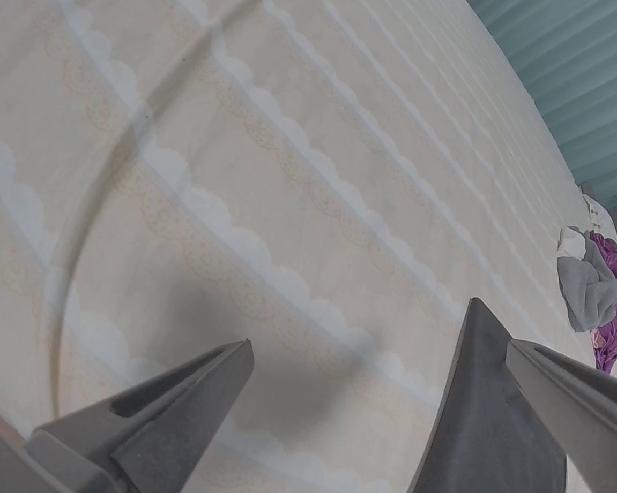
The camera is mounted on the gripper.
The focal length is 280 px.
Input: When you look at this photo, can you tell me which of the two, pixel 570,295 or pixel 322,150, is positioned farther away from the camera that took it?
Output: pixel 570,295
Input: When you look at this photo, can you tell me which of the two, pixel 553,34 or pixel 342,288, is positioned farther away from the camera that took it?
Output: pixel 553,34
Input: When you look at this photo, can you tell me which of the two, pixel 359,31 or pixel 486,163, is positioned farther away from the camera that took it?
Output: pixel 486,163
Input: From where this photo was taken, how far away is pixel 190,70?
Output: approximately 0.148 m
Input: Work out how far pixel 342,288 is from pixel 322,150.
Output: approximately 0.094 m
